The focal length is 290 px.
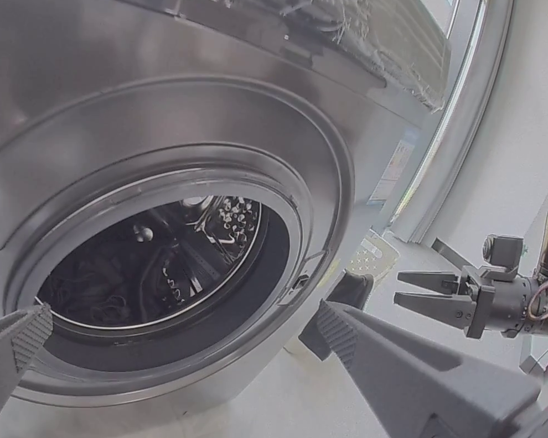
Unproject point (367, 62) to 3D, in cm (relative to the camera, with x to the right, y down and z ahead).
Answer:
(8.3, -12.2, 21.8)

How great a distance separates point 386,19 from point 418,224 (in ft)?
6.97

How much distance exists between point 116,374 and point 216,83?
14.48 inches

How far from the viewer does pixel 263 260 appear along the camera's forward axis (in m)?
0.39

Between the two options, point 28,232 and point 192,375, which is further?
point 192,375

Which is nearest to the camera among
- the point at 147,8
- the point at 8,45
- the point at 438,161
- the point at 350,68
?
the point at 8,45

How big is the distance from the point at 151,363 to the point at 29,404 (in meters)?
0.17

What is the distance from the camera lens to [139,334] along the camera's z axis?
0.39m

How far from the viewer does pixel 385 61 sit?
23.1 cm

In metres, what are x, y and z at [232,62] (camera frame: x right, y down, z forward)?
(-0.020, -0.091, 0.152)

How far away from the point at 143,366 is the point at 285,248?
247 millimetres

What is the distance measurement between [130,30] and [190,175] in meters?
0.10

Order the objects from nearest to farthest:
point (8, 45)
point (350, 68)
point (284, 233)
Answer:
point (8, 45) < point (350, 68) < point (284, 233)

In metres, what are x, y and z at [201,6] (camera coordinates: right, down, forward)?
(-0.031, -0.107, 0.118)

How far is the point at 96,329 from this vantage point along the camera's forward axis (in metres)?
0.34

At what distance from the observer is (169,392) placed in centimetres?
42.0

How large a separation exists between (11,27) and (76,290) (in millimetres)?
394

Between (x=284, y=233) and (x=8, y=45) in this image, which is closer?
(x=8, y=45)

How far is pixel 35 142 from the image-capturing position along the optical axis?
4.36 inches

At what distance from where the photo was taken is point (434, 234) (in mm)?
2286

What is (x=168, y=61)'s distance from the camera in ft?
0.42

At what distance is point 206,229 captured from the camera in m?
0.65

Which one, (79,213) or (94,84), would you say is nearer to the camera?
(94,84)
